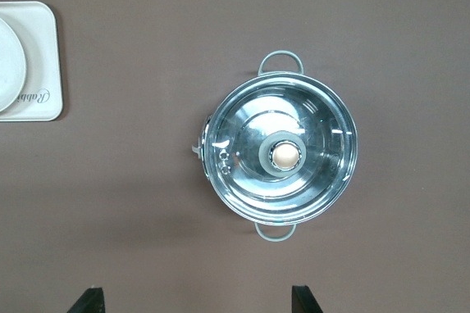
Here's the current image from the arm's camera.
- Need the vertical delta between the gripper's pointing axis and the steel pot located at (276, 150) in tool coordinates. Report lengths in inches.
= up by 2.5
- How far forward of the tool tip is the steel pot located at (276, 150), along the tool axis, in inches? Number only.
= 11.6
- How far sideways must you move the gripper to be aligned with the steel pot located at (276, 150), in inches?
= right by 3.7
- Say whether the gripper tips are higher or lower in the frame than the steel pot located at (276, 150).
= lower
